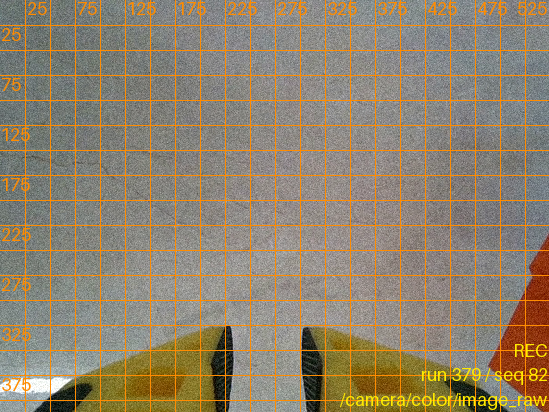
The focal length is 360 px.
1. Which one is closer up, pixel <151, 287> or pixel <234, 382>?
pixel <151, 287>
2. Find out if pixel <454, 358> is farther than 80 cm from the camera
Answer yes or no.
no
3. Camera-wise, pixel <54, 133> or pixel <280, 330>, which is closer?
pixel <54, 133>
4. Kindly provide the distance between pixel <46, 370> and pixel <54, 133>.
9.7 cm
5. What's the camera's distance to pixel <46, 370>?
14.2 cm
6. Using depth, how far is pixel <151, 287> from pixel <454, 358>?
29.9 cm
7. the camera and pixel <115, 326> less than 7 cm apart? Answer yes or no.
no
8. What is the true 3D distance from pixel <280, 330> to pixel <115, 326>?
9.6 cm
